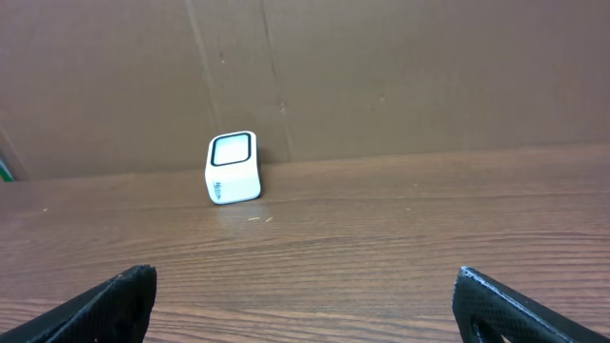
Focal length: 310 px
In the comparison between the surface at x=413, y=85 and the surface at x=222, y=131, the closer to the camera is the surface at x=413, y=85.
The segment joining the surface at x=501, y=290 and the surface at x=601, y=181 has a length of 52.1 cm.
The depth at the surface at x=601, y=181 is 43.4 cm.
Relative to the camera, the surface at x=541, y=162 sits at a depth of 50.8 cm.
